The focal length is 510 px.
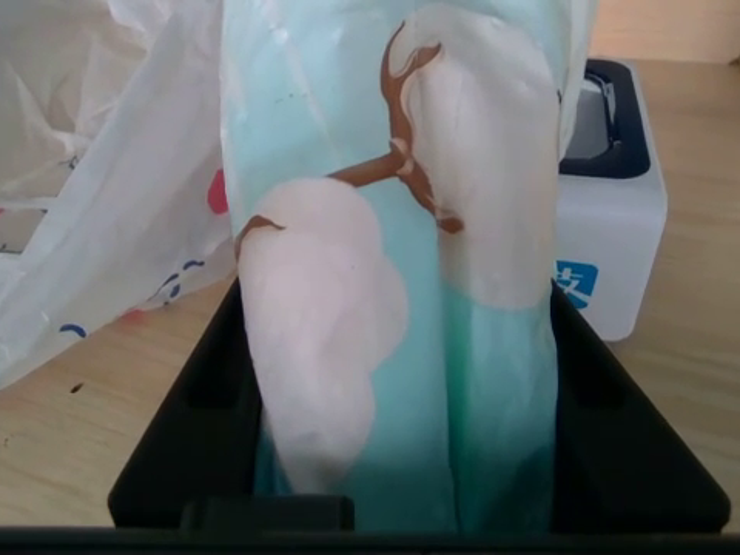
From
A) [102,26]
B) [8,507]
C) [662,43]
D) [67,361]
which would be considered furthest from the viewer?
[662,43]

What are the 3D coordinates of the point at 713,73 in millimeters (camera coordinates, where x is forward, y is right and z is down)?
(395, 262, -156)

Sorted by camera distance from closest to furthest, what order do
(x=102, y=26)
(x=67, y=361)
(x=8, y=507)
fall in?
(x=8, y=507)
(x=67, y=361)
(x=102, y=26)

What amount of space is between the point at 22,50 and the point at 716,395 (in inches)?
16.08

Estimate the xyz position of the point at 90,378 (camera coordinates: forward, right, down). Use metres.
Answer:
(0.185, -0.104, 0.038)

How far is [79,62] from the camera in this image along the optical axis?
335 millimetres

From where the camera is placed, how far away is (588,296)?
0.548 feet

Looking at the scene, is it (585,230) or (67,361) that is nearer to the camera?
(585,230)

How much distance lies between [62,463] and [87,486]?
14 mm

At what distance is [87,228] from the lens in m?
0.149

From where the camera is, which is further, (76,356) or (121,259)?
(76,356)

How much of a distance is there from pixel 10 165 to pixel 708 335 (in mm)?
382

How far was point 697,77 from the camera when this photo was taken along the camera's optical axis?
0.391m

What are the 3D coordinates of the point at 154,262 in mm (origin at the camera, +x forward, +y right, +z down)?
(175, -75, -5)

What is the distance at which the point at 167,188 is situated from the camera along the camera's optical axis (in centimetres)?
16.8

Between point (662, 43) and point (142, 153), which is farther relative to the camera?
point (662, 43)

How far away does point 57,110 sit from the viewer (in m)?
0.341

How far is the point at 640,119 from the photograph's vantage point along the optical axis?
183 millimetres

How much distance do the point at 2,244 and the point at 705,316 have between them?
1.022 feet

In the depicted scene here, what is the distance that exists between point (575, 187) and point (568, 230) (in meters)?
0.013

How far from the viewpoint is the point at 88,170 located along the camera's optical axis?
0.158 m

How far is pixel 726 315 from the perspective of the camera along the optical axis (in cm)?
19.5

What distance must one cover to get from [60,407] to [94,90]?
25.6 centimetres
